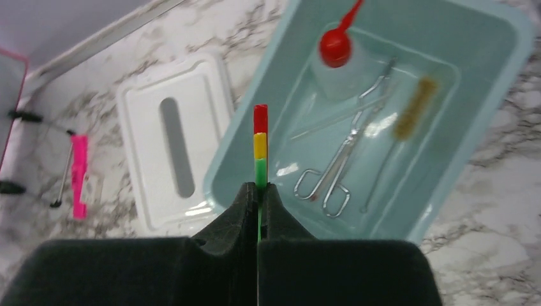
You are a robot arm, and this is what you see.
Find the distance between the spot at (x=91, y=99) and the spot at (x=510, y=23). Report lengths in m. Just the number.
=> 0.623
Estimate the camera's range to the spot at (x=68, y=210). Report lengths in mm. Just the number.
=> 538
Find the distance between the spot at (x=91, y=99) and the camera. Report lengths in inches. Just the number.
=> 20.8
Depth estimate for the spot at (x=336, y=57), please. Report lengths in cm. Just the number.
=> 27.4
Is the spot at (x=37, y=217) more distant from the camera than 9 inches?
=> Yes
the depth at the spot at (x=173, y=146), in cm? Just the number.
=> 46.0
